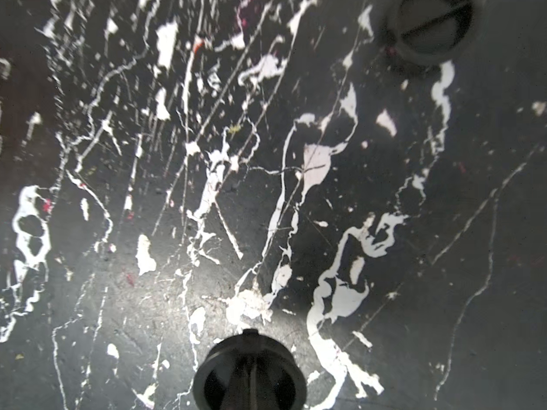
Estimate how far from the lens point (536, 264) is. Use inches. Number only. 5.4
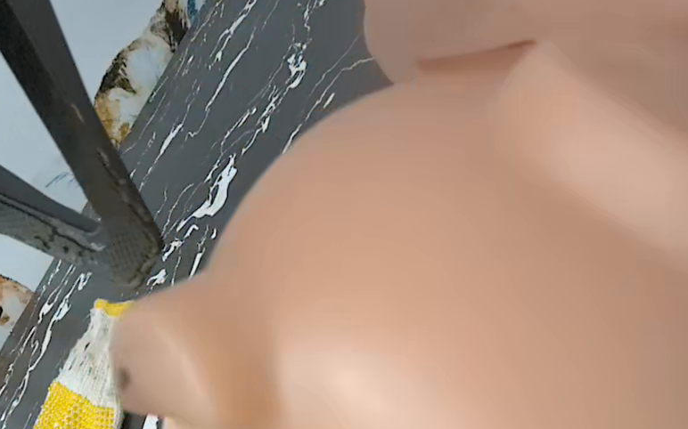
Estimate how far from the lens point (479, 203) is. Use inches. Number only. 2.8
